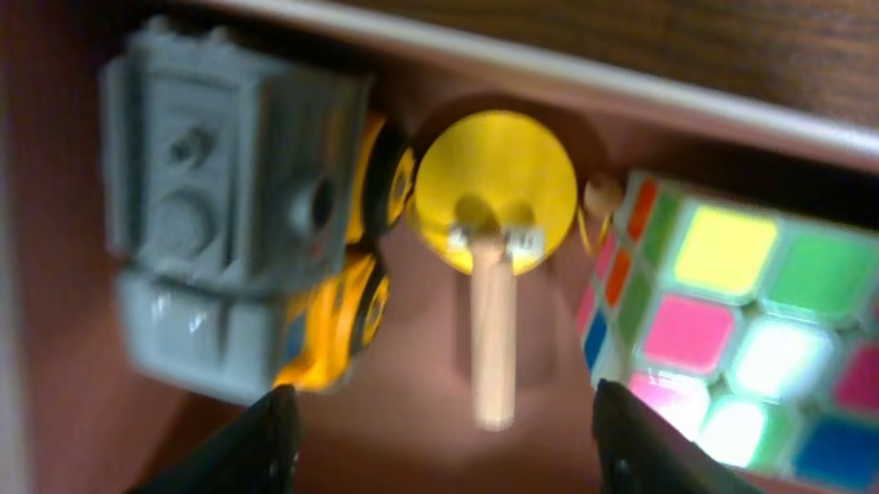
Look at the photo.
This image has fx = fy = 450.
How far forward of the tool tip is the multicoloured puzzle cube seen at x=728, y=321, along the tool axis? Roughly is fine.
Around 7 mm to go.
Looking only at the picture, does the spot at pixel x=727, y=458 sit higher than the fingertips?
No.
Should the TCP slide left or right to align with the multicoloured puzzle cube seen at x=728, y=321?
Right, that's it.
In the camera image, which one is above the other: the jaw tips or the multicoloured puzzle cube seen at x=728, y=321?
The multicoloured puzzle cube seen at x=728, y=321 appears above the jaw tips in the camera image.
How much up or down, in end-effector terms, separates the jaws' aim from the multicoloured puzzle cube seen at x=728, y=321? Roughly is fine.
Offset is 17 mm up.
